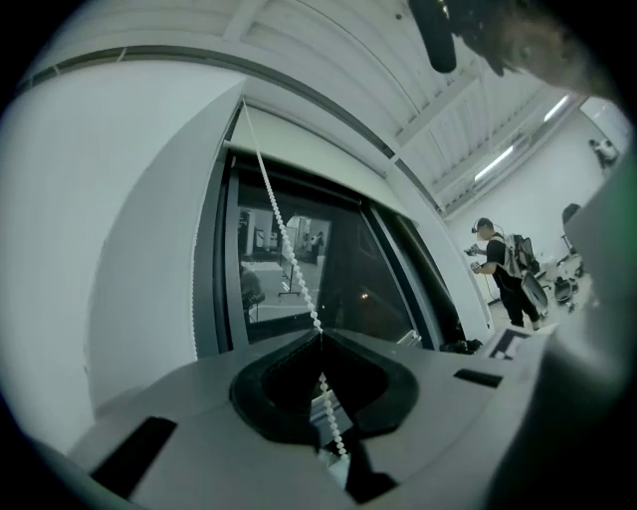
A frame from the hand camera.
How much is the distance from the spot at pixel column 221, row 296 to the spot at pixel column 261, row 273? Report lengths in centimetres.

Around 10.4 centimetres.

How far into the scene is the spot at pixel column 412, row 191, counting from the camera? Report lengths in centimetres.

About 120.8 centimetres from the camera.

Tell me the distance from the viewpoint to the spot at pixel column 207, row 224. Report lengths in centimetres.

It's 25.3 centimetres away.

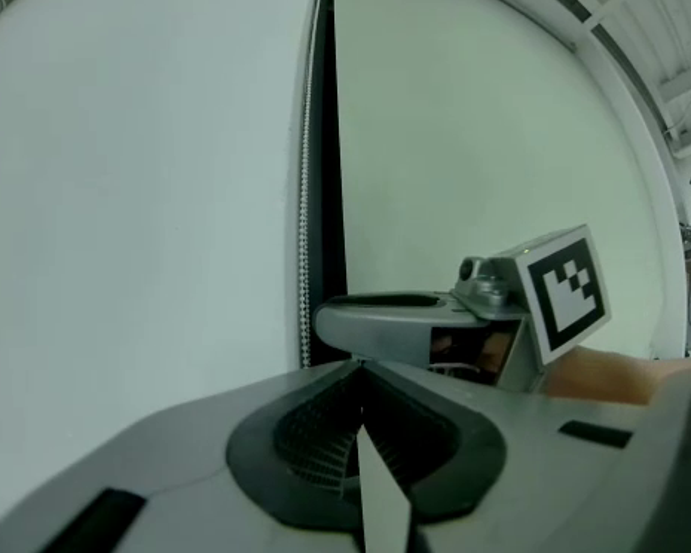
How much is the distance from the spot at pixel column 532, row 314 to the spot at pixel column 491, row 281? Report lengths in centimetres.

Around 3.6 centimetres.

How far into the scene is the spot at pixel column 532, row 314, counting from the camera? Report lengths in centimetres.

About 10.2 centimetres from the camera.

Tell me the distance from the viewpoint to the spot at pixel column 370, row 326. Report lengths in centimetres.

It's 14.2 centimetres away.

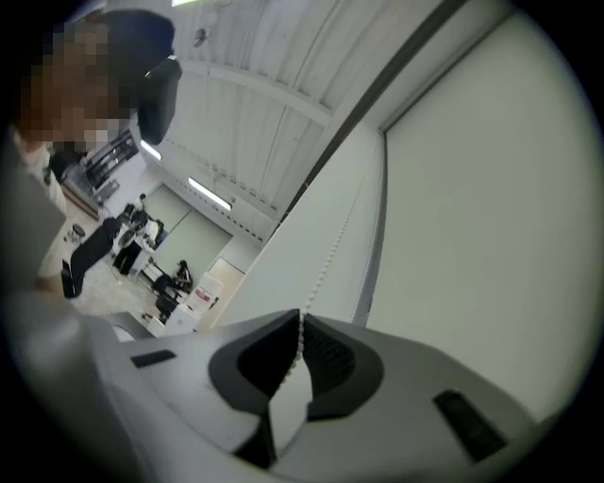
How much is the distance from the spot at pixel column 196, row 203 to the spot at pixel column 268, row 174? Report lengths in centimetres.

Around 331.9 centimetres.

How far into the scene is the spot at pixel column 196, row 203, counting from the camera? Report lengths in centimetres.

About 371.1 centimetres from the camera.

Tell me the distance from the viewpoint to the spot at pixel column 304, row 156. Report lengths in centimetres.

It's 143.2 centimetres away.

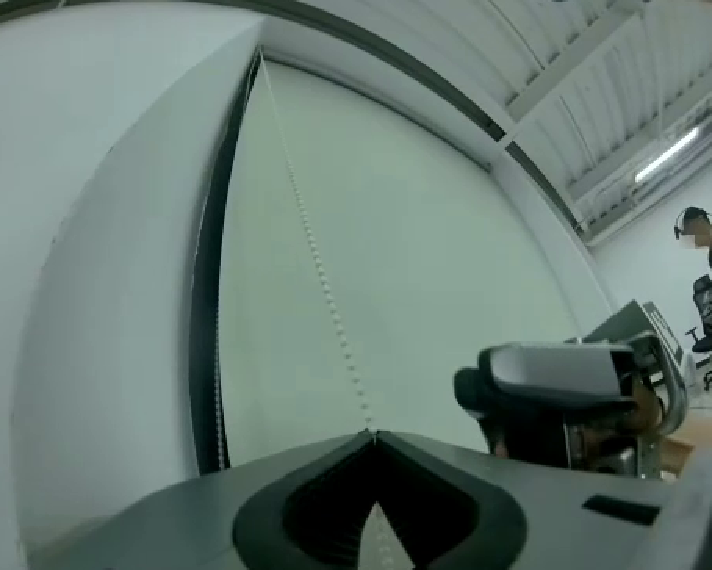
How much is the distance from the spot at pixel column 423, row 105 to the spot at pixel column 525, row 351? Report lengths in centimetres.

Around 128.4 centimetres.

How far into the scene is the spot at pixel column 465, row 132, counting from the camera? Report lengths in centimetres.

About 114.9 centimetres from the camera.

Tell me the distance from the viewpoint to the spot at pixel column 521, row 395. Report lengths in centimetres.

It's 9.1 centimetres away.

